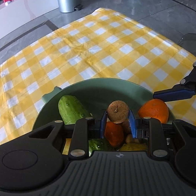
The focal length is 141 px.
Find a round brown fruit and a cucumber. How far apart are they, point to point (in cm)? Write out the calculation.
Round brown fruit: at (118, 111), depth ≈ 15.4 cm
Cucumber: at (72, 111), depth ≈ 16.0 cm
Offset in the image plane ≈ 5.5 cm
Depth offset = 16.0 − 15.4 = 0.6 cm
Straight-line distance = √(offset in the image plane² + depth offset²) = √(5.5² + 0.6²) = 5.5 cm
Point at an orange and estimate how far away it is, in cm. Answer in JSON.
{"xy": [153, 110], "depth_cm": 15.7}
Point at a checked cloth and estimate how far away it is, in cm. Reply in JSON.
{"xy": [100, 43], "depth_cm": 37.6}
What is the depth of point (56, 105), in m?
0.18
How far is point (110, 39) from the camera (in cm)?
38.6
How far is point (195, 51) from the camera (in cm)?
59.2
